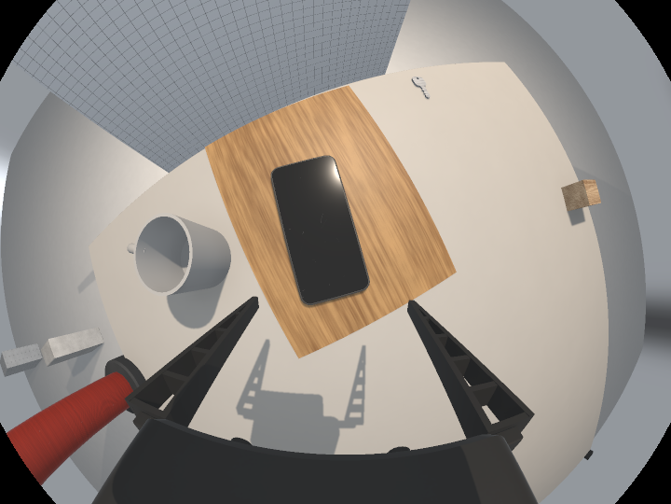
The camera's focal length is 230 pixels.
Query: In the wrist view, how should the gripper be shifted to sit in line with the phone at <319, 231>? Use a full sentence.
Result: For the TCP to aim directly at the phone at <319, 231>, the required in-plane correction is 0.017 meters to the left and 0.029 meters up.
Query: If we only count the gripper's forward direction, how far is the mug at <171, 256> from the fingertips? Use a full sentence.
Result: The remaining forward travel before the fingers are even with the mug at <171, 256> is 0.074 meters.
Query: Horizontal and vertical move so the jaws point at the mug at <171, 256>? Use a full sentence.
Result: Aligning the claw with the mug at <171, 256> in the gripper frame takes 0.179 meters to the left and 0.010 meters up.
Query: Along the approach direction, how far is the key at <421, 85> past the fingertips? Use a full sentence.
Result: Ignoring sideways offset, the key at <421, 85> is ahead of the fingertips along the approach axis by 0.192 meters.
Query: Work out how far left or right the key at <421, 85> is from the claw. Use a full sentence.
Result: The lateral move that lines the hand up with the key at <421, 85> is 0.124 meters to the right.
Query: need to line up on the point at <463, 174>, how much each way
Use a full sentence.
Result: To line the gripper up with the point at <463, 174>, it should move 0.167 meters to the right and 0.101 meters up.
